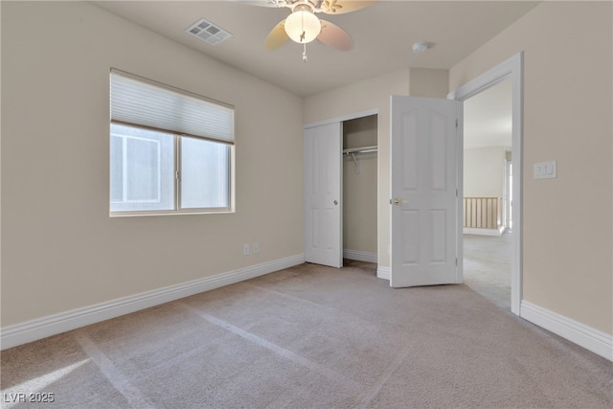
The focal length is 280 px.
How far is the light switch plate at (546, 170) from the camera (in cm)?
208.2
